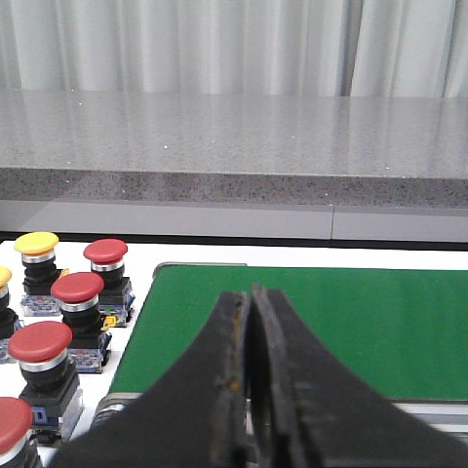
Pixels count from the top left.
Does the red button at pixel 76,288 fit in 5 cm of space side to side?
Yes.
Which one is deeper in the image, the red button at pixel 76,288 or the yellow button at pixel 35,243?
The yellow button.
